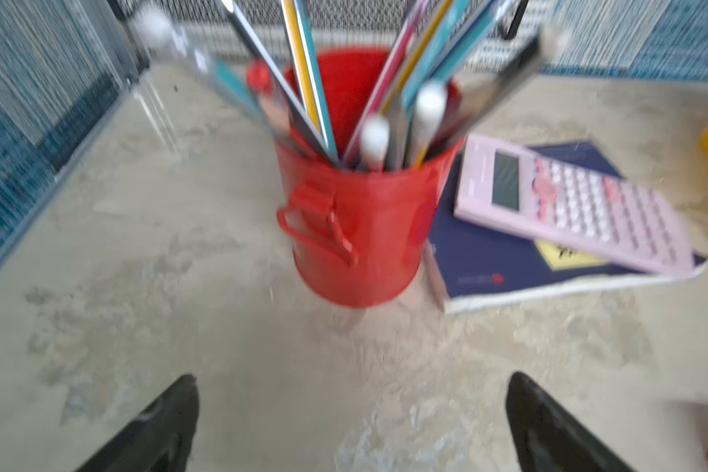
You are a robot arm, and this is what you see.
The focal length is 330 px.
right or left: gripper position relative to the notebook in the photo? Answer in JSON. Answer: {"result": "left"}
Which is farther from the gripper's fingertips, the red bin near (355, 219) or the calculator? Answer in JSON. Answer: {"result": "calculator"}
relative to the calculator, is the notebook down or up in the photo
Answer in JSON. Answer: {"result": "down"}
